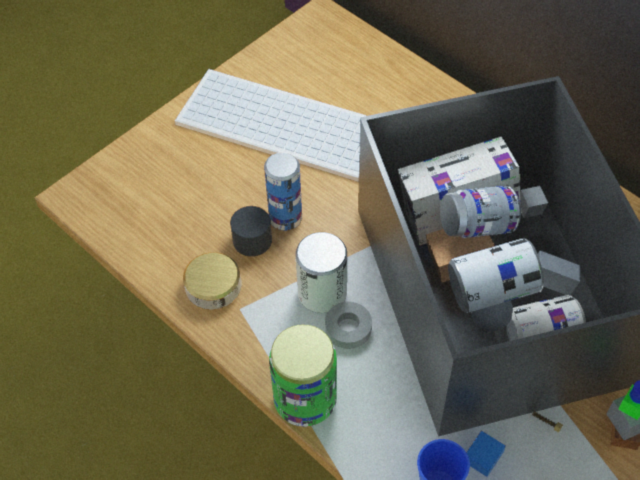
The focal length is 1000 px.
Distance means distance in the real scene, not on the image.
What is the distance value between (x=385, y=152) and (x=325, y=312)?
253 mm

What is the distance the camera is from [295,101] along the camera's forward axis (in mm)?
1704

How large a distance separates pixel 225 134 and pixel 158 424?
0.90m

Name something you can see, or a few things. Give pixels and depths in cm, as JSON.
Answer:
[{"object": "jar", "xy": [480, 212], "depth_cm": 138.1}]

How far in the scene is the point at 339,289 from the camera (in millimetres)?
1441

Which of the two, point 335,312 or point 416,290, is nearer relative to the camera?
point 416,290

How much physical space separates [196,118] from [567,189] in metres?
0.62

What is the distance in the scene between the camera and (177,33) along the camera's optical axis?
304.2 centimetres

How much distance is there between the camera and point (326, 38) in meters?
1.81

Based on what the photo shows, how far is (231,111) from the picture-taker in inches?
66.66

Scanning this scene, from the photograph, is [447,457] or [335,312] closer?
[447,457]

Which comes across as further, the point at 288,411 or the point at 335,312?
the point at 335,312

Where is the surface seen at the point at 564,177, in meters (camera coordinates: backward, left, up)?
(-1.494, -0.366, 0.094)

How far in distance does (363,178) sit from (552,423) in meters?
0.44

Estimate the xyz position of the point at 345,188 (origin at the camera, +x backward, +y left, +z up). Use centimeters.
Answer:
(-161.5, -4.1, 8.3)

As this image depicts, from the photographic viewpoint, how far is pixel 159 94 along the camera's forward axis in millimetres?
2897

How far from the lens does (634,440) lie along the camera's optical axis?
133.1 centimetres

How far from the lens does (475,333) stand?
1.45 metres
